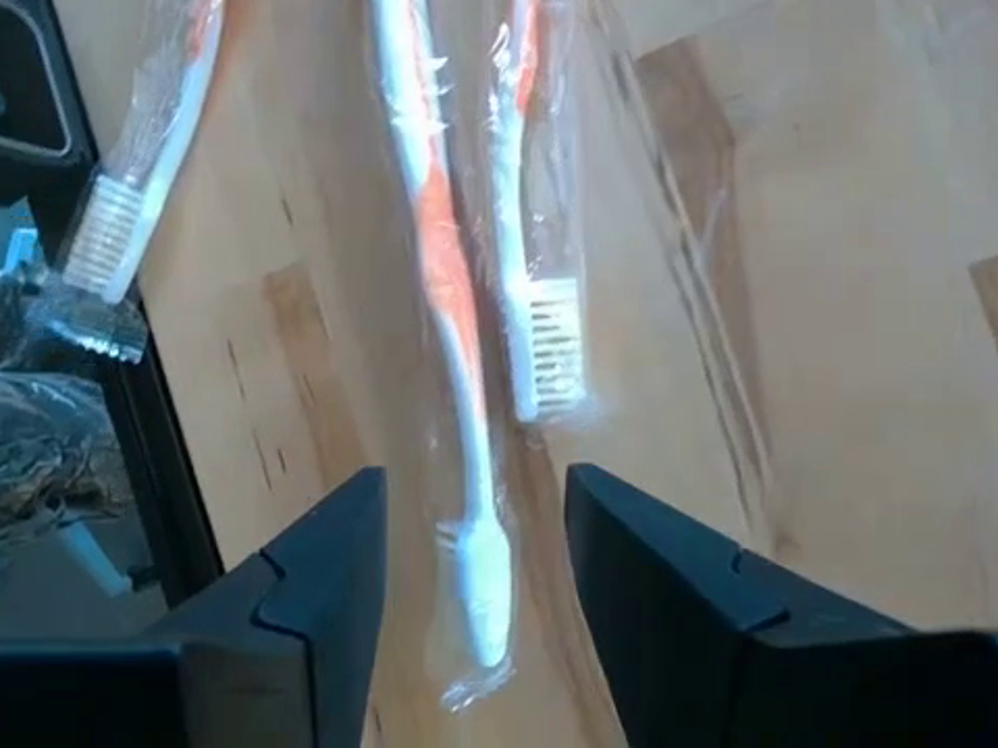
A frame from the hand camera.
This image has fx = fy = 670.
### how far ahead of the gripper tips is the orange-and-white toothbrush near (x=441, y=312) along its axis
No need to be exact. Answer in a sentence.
Projected onto the approach axis, the distance from the fingertips to the orange-and-white toothbrush near (x=441, y=312) comes to 5 cm.

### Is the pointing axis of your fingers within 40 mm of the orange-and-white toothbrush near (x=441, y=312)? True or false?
true

